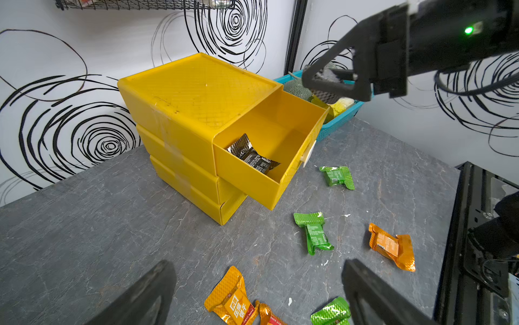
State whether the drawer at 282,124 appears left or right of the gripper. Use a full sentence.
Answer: The side of the gripper that the drawer at 282,124 is on is the right.
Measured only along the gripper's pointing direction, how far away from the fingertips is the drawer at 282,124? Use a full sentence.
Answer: The axial distance from the jaws to the drawer at 282,124 is 30.3 centimeters.
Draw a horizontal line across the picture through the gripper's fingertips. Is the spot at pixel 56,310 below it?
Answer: Yes.
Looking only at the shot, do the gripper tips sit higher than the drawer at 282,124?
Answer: No.
